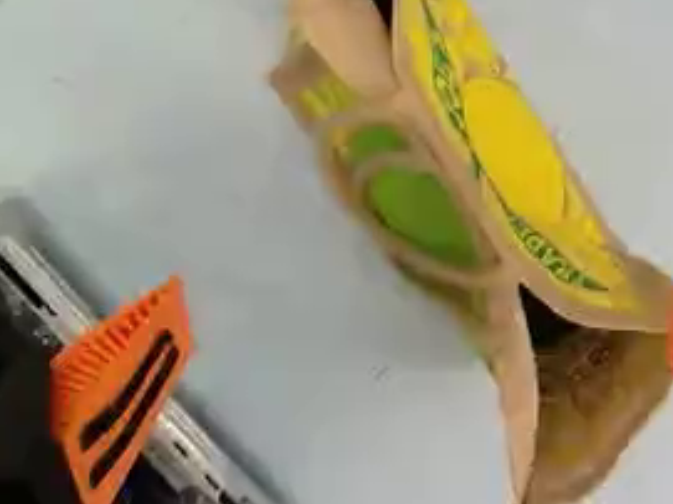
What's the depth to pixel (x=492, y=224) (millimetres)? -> Maybe 408 mm.
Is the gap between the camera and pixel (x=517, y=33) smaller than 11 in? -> no
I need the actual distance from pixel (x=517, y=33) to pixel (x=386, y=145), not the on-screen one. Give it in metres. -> They're about 0.292 m apart.
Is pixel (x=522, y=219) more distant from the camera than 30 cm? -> yes
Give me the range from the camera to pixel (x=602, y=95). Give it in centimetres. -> Maybe 65.1 cm.
